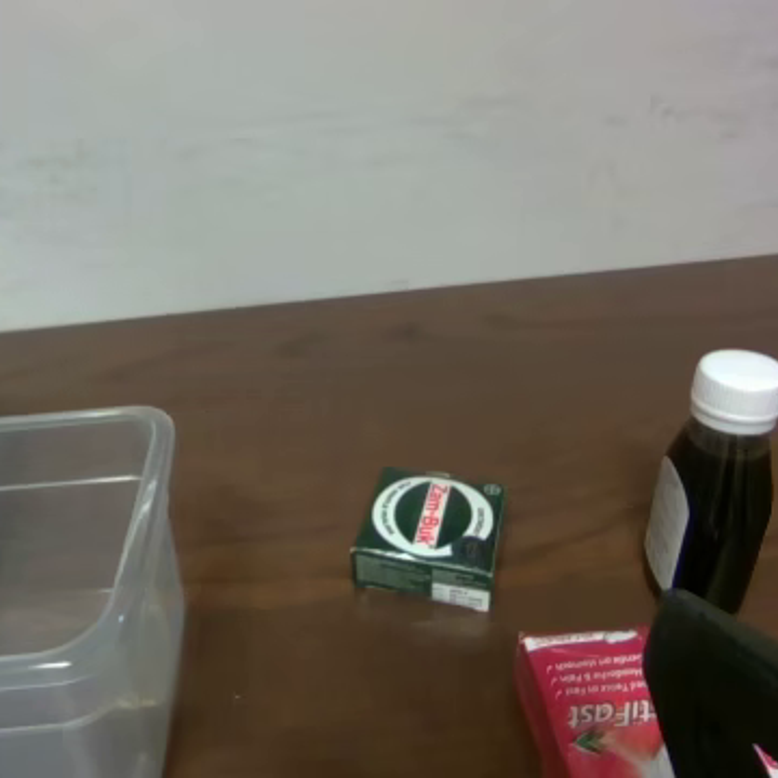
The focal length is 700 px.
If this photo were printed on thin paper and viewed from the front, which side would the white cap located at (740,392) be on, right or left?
Right.
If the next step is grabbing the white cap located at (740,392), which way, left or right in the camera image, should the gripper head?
Right.
